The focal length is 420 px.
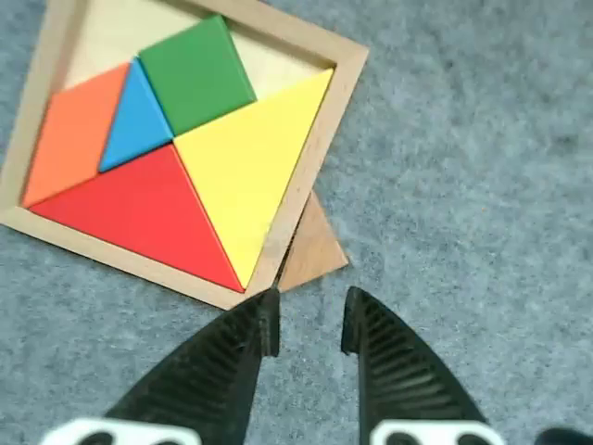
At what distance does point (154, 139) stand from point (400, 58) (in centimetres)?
10.4

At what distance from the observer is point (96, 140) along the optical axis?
16.8 centimetres

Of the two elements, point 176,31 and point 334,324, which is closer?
point 176,31

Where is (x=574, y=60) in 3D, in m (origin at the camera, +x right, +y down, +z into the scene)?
(0.106, -0.065, 0.166)

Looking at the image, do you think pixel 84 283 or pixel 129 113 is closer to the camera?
pixel 129 113

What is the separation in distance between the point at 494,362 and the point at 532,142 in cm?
9.8

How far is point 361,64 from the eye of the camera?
16.1 centimetres

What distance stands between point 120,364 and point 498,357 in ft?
0.568

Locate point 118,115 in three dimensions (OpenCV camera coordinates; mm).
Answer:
(-75, -43, 166)

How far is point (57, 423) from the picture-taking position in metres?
0.203

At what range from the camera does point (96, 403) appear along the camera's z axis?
200mm

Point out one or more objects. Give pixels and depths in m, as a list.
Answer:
- small blue triangle (134,121): 0.166 m
- yellow triangle (251,157): 0.167 m
- brown triangle (313,249): 0.173 m
- red triangle (140,213): 0.173 m
- green square (195,72): 0.162 m
- square wooden tray (345,82): 0.162 m

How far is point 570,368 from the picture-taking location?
188 millimetres

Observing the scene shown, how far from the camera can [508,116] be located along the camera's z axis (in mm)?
170

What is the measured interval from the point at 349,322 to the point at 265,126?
8.7cm

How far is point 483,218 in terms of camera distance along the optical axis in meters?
0.177

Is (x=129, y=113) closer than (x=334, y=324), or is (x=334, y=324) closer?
(x=129, y=113)

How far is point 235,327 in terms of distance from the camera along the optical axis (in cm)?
10.6
